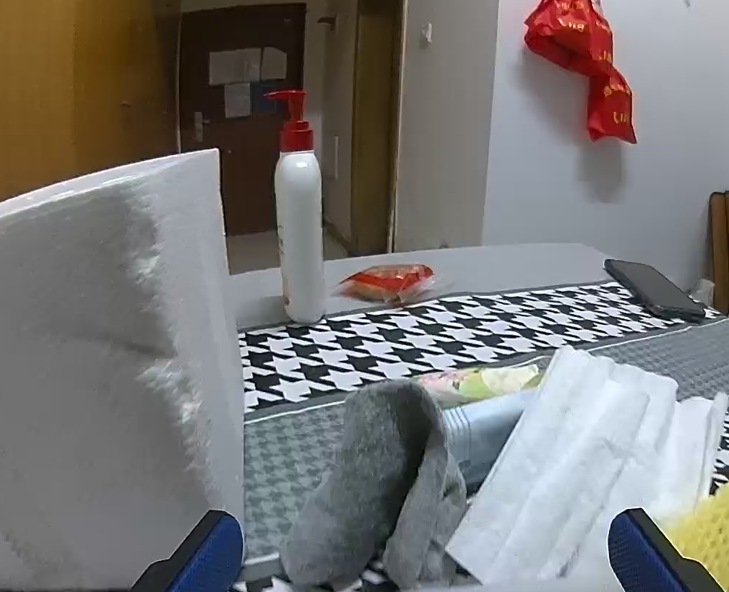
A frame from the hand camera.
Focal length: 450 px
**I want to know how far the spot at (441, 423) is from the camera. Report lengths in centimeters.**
approximately 15.2 centimeters

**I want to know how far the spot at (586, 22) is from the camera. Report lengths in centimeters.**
approximately 111.2 centimeters

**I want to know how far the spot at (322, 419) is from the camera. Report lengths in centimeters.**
approximately 26.4 centimeters

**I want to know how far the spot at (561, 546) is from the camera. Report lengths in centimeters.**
approximately 14.4 centimeters

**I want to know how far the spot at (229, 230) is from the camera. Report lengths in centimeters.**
approximately 379.4 centimeters

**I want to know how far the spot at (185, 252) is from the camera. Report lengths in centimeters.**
approximately 14.7 centimeters

